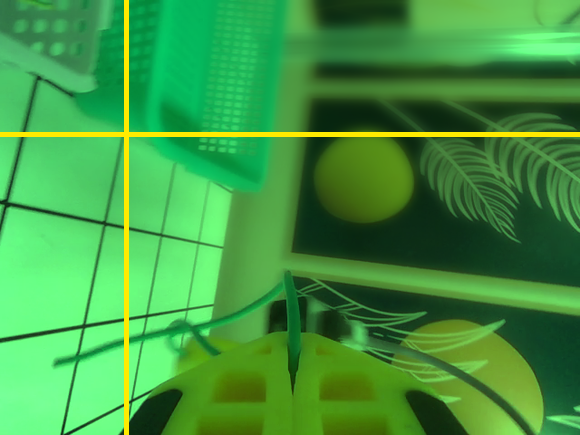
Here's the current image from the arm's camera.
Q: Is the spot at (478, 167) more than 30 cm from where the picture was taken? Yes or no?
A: yes
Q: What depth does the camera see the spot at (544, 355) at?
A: approx. 55.0 cm
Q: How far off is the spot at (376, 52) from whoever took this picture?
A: approx. 68.0 cm
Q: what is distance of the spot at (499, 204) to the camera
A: approx. 60.1 cm
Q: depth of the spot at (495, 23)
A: approx. 60.5 cm
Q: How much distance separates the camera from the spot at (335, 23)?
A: approx. 66.0 cm
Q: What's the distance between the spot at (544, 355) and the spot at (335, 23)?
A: approx. 66.2 cm
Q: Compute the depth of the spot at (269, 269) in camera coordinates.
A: approx. 67.4 cm
